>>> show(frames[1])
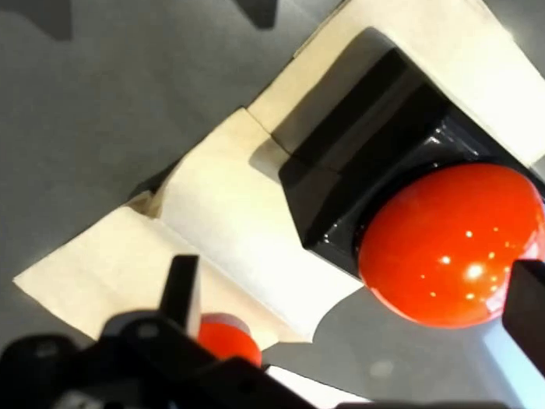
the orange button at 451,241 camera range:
0.243 m
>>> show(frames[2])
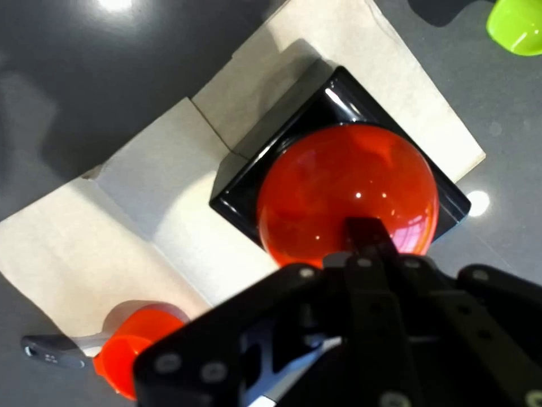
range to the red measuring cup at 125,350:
0.301 m
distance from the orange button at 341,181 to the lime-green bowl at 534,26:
0.118 m
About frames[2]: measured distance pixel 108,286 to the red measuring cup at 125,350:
0.048 m
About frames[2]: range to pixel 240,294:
0.111 m
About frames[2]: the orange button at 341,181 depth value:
0.167 m
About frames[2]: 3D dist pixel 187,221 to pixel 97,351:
0.137 m
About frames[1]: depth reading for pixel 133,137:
0.309 m
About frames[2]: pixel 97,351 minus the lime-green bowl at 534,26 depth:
0.150 m
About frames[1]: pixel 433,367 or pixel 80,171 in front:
pixel 80,171
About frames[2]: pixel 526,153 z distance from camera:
0.283 m
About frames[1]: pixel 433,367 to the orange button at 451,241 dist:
0.267 m
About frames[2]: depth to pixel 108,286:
0.314 m
